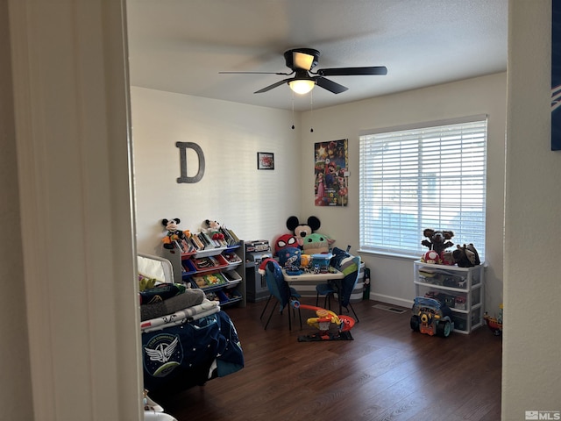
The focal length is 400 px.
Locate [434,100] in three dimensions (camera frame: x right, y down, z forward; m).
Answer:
(1.78, -1.28, 4.66)

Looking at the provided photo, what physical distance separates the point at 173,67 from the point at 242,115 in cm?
178

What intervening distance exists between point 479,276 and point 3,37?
4.63m

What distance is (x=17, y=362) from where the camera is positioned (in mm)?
548

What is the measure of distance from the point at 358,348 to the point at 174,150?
3005mm

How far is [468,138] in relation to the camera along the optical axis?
4.44 m

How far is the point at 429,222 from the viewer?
4859 millimetres

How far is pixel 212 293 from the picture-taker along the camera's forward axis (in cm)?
496

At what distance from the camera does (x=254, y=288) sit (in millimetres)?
5316

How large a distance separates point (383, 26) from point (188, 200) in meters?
3.02

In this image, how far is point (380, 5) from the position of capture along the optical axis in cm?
251

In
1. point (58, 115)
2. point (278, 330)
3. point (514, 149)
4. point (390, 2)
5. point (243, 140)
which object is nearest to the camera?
point (58, 115)

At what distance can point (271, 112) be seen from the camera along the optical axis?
5.80m

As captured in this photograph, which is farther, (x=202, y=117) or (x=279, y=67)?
(x=202, y=117)

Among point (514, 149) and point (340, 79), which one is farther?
point (340, 79)

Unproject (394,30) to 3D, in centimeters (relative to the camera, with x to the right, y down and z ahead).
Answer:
(83, -131, 292)

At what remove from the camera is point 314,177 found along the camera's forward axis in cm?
609

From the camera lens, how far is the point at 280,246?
5828 millimetres

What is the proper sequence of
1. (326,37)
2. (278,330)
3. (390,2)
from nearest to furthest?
(390,2), (326,37), (278,330)

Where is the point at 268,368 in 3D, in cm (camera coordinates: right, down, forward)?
(-10, 133, 338)

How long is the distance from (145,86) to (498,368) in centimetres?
437

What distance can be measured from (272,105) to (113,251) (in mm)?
5281
